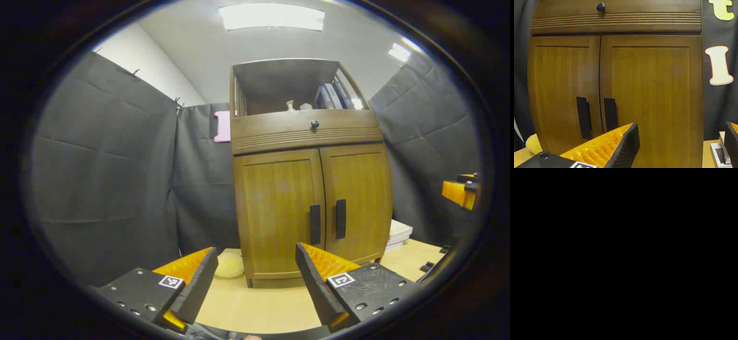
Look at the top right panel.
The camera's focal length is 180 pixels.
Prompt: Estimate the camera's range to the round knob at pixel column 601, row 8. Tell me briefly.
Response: Roughly 0.453m from the viewpoint.

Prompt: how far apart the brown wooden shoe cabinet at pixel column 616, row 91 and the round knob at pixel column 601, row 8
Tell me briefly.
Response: Close to 0.262m.

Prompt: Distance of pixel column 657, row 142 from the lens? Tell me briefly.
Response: 0.479m, roughly.

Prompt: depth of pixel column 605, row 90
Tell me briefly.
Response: That's 0.491m.

